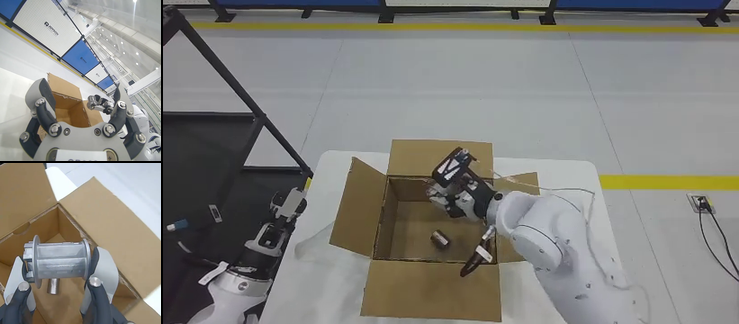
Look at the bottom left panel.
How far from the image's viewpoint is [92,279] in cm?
8.2

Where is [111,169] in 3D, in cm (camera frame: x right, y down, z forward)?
(36.1, -86.0, 149.7)

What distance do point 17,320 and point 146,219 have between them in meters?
1.451

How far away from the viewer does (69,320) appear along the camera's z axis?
35.2 cm

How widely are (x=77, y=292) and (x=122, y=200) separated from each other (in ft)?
4.052

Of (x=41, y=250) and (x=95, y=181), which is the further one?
(x=95, y=181)

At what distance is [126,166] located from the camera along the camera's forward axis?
155.1cm

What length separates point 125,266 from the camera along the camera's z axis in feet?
0.883

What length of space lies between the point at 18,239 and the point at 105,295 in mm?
303

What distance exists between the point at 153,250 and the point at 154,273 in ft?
0.161

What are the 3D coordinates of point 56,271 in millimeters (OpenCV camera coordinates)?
(-22, 26, 105)

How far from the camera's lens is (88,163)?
58.69 inches

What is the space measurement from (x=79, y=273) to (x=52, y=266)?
2.5cm

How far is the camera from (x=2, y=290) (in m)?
0.229

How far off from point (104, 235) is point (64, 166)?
57.41 inches

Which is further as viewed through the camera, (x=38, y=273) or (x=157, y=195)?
(x=157, y=195)

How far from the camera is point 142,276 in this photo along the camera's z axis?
0.265 metres

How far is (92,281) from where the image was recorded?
0.266 feet

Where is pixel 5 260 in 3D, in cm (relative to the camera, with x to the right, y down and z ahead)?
(-22.8, 5.3, 34.0)

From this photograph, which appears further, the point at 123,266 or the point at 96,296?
the point at 123,266

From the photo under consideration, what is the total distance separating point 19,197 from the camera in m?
0.261

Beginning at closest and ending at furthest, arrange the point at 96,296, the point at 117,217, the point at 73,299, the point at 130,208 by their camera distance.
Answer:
the point at 96,296
the point at 117,217
the point at 73,299
the point at 130,208

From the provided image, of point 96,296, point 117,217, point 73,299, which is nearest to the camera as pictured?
point 96,296
